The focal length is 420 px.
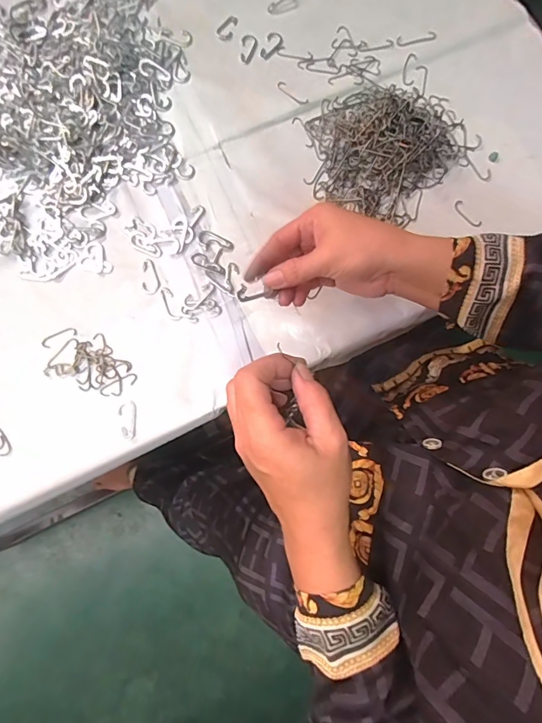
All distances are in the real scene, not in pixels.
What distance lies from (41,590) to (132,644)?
1.001ft

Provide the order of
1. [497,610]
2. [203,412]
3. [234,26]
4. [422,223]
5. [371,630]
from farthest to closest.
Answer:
[234,26] > [422,223] > [203,412] > [371,630] > [497,610]

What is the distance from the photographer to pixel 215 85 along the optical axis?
0.48 metres

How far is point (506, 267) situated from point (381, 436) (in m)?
0.19

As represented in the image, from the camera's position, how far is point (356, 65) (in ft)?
1.57

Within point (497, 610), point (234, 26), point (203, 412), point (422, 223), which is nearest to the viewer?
point (497, 610)

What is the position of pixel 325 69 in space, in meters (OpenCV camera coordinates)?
(0.062, -0.332, 0.478)

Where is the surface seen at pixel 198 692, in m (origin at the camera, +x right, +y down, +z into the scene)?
(-0.180, 0.825, 1.063)

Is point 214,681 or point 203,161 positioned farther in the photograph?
point 214,681

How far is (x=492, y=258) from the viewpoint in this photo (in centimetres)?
31.4

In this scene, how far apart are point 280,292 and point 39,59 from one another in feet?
1.34

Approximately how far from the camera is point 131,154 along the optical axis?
451mm

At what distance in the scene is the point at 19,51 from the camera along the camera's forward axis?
47.5 centimetres

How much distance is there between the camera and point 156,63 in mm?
476

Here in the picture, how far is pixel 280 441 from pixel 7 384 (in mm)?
305

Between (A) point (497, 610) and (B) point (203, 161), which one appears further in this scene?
(B) point (203, 161)

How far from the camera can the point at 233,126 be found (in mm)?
464

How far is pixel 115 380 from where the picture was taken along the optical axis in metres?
0.41

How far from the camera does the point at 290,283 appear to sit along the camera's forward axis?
1.116ft

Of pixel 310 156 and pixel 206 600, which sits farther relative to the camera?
pixel 206 600

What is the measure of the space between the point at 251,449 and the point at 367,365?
0.31 m

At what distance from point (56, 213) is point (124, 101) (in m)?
0.15

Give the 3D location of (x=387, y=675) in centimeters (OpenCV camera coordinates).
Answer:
(7.1, 19.1, 25.9)
